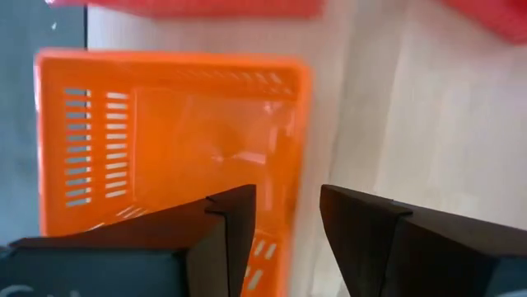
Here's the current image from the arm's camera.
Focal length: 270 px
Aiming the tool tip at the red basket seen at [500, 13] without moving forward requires 184 mm right and 88 mm up.
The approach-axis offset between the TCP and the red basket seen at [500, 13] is 149 mm.
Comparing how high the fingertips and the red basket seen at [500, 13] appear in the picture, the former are lower.
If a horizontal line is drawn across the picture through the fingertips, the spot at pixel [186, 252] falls below it.
